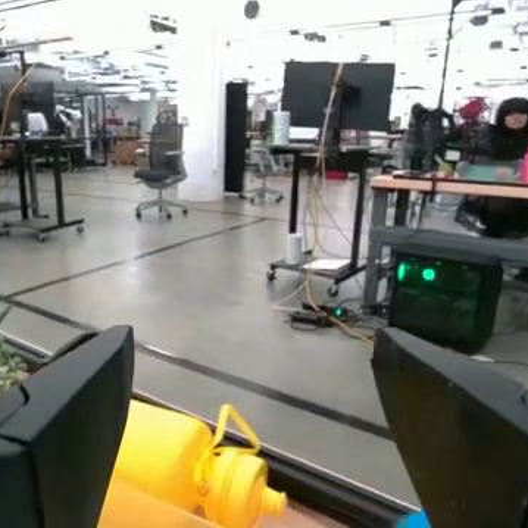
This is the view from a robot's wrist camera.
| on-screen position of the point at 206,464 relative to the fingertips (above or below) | below |
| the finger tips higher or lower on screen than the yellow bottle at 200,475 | higher |
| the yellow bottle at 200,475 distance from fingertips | 22.6 cm |
